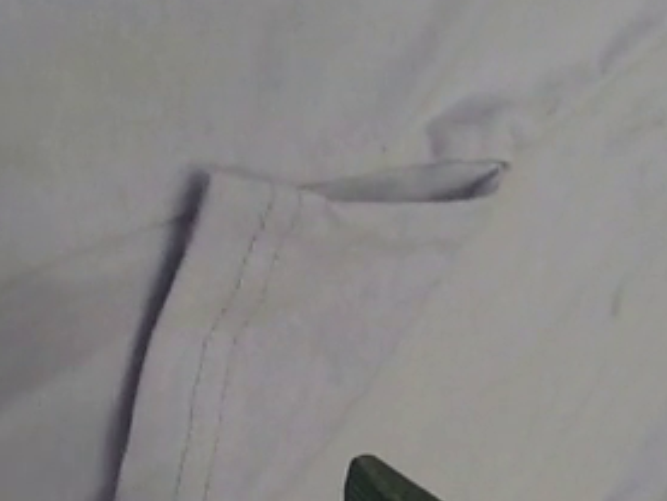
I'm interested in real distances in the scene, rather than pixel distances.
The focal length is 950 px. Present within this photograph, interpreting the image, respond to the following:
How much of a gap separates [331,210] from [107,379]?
0.198 feet

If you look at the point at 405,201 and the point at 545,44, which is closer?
the point at 405,201

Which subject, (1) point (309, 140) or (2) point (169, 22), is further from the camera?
(1) point (309, 140)

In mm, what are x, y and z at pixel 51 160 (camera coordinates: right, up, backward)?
(-47, 15, -154)

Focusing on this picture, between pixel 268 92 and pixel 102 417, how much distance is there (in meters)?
0.070

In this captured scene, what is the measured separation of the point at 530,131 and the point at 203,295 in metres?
0.113

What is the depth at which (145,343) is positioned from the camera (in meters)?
0.181

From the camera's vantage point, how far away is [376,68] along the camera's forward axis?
20.6cm

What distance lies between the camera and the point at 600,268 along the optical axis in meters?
0.314

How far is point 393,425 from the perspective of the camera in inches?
10.01

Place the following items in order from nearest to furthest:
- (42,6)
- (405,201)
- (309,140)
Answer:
(42,6), (309,140), (405,201)

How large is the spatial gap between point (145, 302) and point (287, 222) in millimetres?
36

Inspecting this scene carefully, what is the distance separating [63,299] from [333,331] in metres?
0.075

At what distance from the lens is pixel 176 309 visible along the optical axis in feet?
0.597

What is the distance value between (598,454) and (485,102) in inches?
6.68

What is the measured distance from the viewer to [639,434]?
14.80 inches

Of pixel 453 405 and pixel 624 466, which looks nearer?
pixel 453 405

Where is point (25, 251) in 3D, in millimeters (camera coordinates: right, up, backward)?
(-52, 0, -155)

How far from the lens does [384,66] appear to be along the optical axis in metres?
0.208

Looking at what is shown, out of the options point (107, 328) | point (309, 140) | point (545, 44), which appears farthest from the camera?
point (545, 44)

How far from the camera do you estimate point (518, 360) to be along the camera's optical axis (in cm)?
29.3

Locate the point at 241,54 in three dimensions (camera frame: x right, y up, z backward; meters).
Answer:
(-0.017, 0.036, -0.178)

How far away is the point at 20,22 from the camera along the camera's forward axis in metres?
0.145
